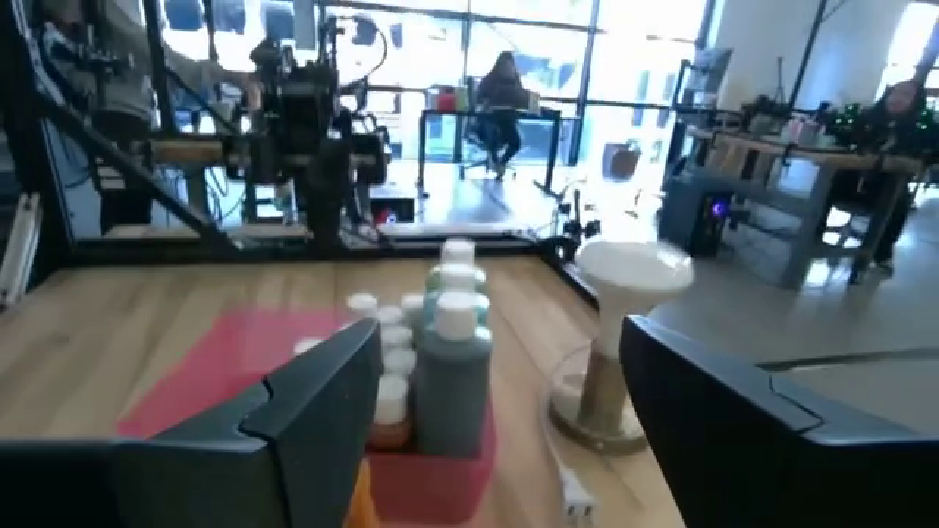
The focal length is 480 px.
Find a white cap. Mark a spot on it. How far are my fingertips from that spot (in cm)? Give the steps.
Where the fingertips would meet: pixel (513, 342), depth ≈ 10.9 cm
White cap: pixel (455, 316), depth ≈ 29.0 cm
Forward = object depth - fingertip depth = 29.0 - 10.9 = 18.1 cm
Right of the fingertips ≈ -1.7 cm
Down from the fingertips ≈ 1.5 cm
Straight-line distance = √(forward² + right² + down²) = √(18.1² + (-1.7)² + 1.5²) = 18.2 cm
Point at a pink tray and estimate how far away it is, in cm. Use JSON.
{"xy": [429, 489], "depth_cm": 31.5}
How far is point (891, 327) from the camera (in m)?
2.616
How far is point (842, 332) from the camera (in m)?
2.527
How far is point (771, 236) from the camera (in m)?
3.299
